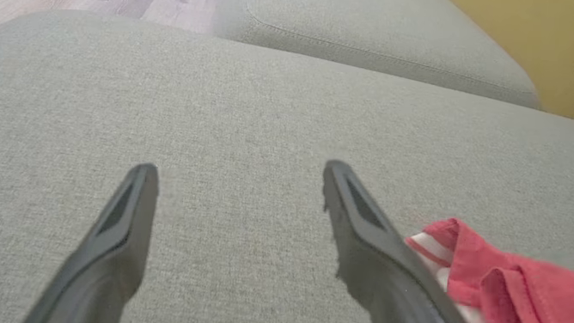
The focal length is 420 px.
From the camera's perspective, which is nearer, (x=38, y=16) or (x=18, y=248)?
(x=18, y=248)

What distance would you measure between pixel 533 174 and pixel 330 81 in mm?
192

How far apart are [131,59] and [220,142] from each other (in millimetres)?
140

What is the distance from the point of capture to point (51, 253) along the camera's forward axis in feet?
0.667

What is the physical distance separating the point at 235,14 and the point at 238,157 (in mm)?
472

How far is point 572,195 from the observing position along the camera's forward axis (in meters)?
0.373

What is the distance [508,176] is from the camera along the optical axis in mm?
366

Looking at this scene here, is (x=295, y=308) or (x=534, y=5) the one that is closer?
(x=295, y=308)

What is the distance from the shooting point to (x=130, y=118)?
0.957 feet

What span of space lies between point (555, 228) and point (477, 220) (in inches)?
2.63

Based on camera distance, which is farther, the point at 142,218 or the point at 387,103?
the point at 387,103

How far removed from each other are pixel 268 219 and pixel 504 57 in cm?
72.2

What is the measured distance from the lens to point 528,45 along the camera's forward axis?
858 millimetres

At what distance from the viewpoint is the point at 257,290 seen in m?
0.222

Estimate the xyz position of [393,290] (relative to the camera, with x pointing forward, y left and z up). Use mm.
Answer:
(76, -17, -21)

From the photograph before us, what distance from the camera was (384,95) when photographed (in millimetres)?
430

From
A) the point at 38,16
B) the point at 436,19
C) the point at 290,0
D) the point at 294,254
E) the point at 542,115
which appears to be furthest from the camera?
the point at 436,19

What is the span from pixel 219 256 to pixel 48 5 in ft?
4.165

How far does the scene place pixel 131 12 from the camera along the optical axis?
4.158 feet

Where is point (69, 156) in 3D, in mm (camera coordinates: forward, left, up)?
(251, 136, 2)

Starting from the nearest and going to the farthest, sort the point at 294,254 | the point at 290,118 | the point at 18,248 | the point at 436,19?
the point at 18,248, the point at 294,254, the point at 290,118, the point at 436,19

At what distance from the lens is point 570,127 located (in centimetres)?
51.8

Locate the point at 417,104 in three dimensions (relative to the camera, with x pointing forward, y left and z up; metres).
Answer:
(0.437, -0.130, 0.058)
